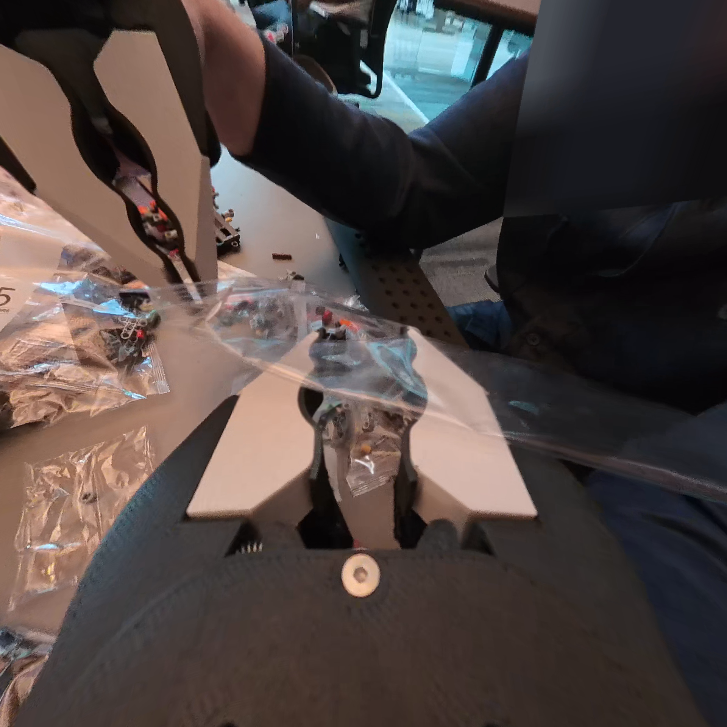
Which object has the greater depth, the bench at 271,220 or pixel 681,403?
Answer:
bench at 271,220
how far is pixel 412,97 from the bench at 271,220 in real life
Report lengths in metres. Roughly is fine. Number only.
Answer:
3.69
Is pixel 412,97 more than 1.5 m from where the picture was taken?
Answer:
Yes
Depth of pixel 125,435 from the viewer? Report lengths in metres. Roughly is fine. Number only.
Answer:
0.24
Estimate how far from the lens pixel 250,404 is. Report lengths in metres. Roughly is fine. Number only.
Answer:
0.09
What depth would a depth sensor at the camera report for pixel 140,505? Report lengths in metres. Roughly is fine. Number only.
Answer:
0.06
